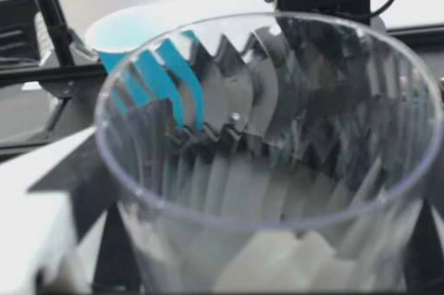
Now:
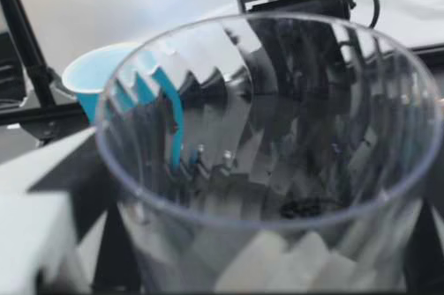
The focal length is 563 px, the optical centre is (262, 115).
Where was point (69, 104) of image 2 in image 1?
[88, 65]
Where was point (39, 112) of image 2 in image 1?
[58, 71]
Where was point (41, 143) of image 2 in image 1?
[61, 102]
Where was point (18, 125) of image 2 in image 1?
[36, 84]
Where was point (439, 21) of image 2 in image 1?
out of view
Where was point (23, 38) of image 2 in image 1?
out of view
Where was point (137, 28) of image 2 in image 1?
out of view
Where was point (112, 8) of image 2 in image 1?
out of view
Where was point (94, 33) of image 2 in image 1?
out of view
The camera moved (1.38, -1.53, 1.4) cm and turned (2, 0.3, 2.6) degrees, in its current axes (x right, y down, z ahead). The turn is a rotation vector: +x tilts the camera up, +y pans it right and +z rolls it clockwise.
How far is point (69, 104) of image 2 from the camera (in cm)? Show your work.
Same point in image 1: (88, 65)
Lens distortion: small
Corrected for the turn = (88, 65) rotated by (-2, -0.3, -2.6) degrees = (84, 93)
Disparity in x = 84 − 69 = 15 px
Pixels from centre = 84 − 262 = -178 px
Depth = (focal length × move right − pixels from centre × move ahead) ÷ disparity = (563 × 1.38 − (-178) × 1.4) ÷ 15 = (776.94 − (-249.2)) ÷ 15 = 1026.14 ÷ 15 = 68.4 cm
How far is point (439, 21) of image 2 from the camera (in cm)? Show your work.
Same point in image 1: out of view, so can't triangulate
Depth by eye ≈ 77.1 cm
